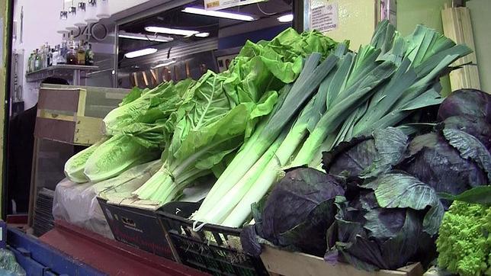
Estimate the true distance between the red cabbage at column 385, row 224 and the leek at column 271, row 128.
58 cm
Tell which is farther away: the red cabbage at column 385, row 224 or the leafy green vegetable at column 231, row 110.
the leafy green vegetable
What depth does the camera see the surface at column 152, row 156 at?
246 cm
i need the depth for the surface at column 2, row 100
276 cm
